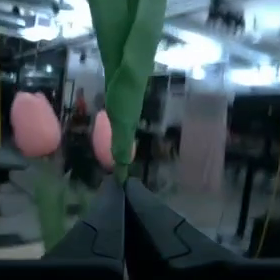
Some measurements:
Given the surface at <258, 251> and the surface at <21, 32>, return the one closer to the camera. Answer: The surface at <258, 251>.
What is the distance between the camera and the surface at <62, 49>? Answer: 4.76 m.
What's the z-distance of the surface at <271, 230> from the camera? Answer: 2.17 m.
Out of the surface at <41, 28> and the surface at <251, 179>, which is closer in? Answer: The surface at <251, 179>.
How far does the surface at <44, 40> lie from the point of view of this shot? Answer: 4.71 m.
